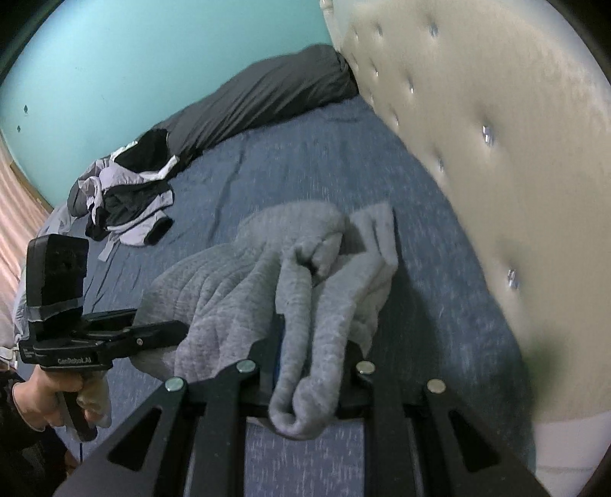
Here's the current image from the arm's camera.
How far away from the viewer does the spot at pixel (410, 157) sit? 33.8 centimetres
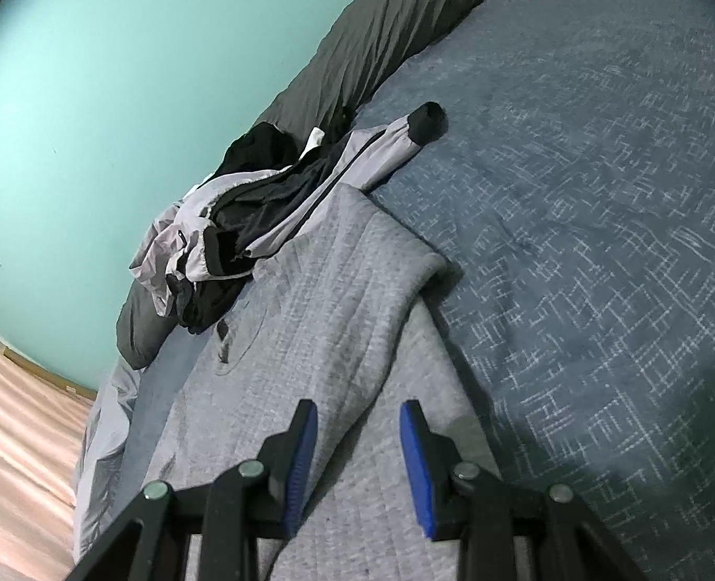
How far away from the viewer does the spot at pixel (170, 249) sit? 68.1 centimetres
